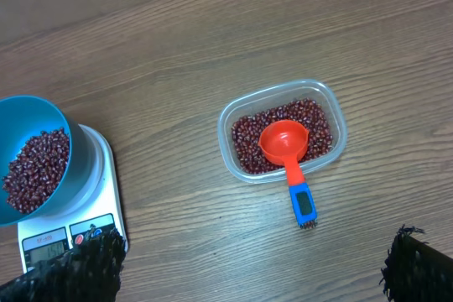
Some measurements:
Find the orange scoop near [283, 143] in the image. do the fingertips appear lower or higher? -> Lower.
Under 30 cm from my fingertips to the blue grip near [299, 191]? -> Yep.
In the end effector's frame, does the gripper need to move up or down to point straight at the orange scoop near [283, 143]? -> Down.
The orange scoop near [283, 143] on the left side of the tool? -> Nope.
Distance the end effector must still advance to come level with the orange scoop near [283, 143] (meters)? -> 0.279 m.
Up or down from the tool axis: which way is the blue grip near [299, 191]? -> Down.
